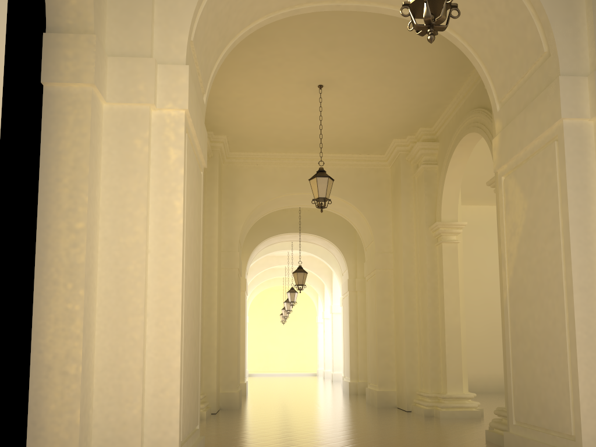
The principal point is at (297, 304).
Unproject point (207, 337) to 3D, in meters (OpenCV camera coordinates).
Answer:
(-2.12, 0.77, 11.93)

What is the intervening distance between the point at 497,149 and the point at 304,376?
28.1m

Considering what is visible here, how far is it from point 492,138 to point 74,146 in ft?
23.2

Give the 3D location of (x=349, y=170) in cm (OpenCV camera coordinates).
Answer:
(137, -358, 1358)

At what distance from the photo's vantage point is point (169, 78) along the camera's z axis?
4679 millimetres

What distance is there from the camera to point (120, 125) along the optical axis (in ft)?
14.9

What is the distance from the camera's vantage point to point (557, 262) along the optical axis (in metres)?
4.99

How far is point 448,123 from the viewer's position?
11.1 metres

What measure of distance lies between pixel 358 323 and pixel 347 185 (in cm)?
566

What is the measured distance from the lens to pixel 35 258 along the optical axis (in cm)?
408

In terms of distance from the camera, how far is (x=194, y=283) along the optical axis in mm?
5293

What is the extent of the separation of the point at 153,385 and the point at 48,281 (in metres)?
1.20

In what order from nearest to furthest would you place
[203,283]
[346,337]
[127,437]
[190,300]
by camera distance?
[127,437] → [190,300] → [203,283] → [346,337]

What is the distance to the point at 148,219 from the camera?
4.55 m

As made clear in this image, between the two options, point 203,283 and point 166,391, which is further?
point 203,283

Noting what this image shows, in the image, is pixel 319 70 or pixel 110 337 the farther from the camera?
pixel 319 70

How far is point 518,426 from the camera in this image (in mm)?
5764

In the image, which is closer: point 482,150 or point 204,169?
point 204,169

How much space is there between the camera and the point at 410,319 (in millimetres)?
12249

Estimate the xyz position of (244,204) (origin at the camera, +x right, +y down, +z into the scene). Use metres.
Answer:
(-1.41, -2.62, 13.31)

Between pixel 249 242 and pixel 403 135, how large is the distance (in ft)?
23.6

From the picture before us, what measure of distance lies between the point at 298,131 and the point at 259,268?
1511 cm

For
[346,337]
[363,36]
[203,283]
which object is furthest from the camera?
[346,337]
